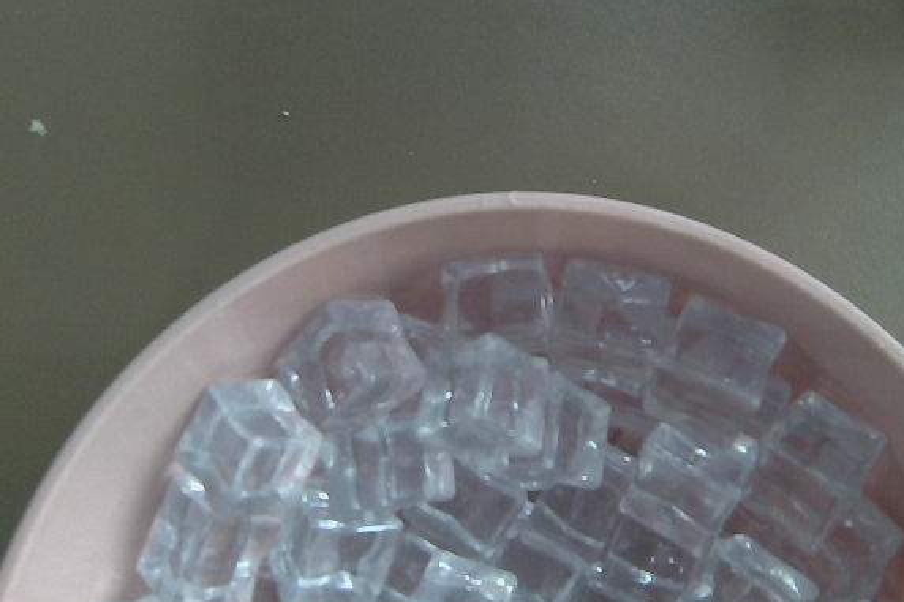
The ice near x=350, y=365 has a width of 0.030 meters.
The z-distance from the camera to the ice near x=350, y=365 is 0.171 meters.
